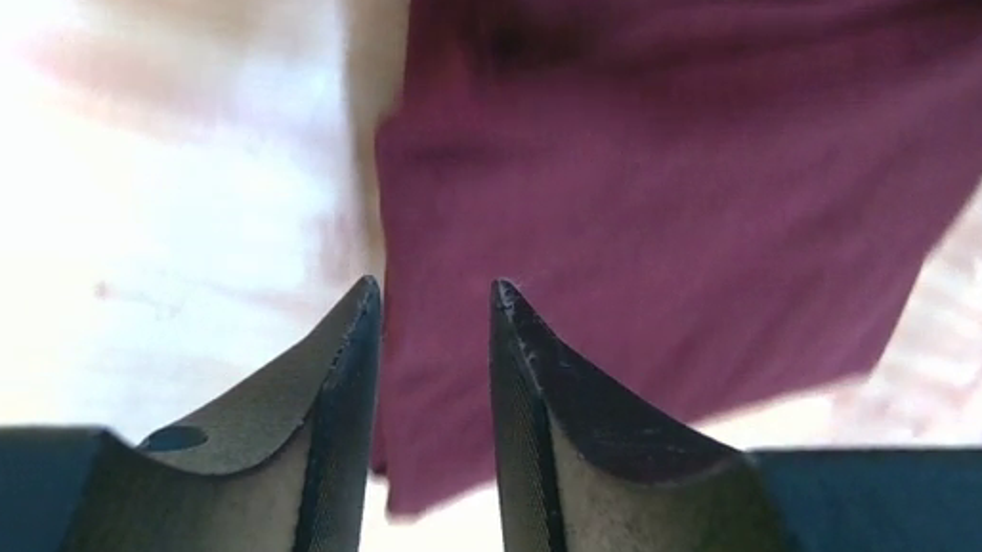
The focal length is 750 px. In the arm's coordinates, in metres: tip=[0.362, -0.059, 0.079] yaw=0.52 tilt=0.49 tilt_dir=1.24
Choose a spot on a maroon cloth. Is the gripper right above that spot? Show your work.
Maroon cloth: pixel (721, 67)
Where the gripper would land: (339, 149)
Offset right in the picture ≈ 0.117 m
Offset up in the picture ≈ 0.011 m
Picture right, in the arm's axes = (cos(yaw), sin(yaw)) = (cos(0.52), sin(0.52)) = (0.868, 0.497)
Picture up, in the arm's axes = (-sin(yaw), cos(yaw)) = (-0.497, 0.868)
Move = offset right × picture right + offset up × picture up = 0.117 × (0.868, 0.497) + 0.011 × (-0.497, 0.868) = (0.096, 0.068) m
Target = tip + move = (0.362, -0.059) + (0.096, 0.068) = (0.458, 0.009) m
Length of the move = √(0.096² + 0.068²) = 0.118 m
Lined up (within 0.02 m)? 0.118 ≥ 0.02, so no
